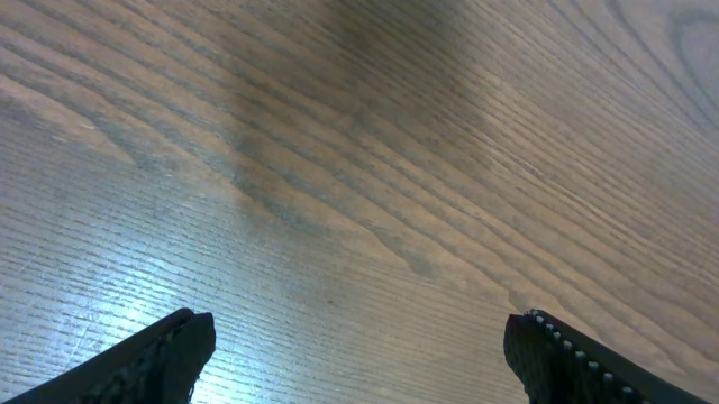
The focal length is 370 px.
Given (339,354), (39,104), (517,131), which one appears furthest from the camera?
(517,131)

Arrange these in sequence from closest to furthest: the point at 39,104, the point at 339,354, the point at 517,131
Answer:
the point at 39,104 < the point at 339,354 < the point at 517,131

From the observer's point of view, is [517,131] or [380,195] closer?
[380,195]

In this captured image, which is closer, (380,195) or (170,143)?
(170,143)

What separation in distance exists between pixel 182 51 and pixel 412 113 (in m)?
0.13

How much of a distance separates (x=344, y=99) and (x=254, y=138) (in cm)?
5.5

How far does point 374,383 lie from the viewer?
227mm

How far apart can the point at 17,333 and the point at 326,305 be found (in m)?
0.15

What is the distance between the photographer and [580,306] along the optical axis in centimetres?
27.3

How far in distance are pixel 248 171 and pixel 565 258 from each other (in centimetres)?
22.8

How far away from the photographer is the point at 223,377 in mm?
199

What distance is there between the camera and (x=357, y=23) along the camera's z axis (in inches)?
8.09

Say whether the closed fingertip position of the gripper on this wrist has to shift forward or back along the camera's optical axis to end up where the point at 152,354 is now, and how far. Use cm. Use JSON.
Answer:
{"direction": "back", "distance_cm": 2.1}

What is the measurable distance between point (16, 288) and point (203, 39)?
0.15 m

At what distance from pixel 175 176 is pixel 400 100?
131 mm

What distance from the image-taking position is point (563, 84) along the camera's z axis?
0.825 ft

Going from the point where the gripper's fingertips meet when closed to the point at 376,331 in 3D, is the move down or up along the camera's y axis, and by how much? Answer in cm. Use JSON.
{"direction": "down", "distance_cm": 4.6}

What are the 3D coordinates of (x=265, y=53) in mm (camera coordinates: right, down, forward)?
(-51, -79, 192)

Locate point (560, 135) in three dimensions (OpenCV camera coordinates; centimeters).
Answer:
(13.9, -4.7, 25.4)

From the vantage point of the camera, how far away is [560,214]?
26.0 cm

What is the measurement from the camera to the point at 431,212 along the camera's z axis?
0.751ft

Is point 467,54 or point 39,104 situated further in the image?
point 467,54

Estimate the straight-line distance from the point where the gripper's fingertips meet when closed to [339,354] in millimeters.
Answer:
136

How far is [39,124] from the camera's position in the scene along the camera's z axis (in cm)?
16.5

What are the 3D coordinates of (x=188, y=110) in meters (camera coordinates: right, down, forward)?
(-0.088, -0.046, 0.183)

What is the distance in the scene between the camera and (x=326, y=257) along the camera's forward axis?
21.1 centimetres

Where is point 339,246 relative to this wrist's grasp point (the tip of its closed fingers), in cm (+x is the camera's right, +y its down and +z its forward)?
(-1.2, -0.8, 11.8)
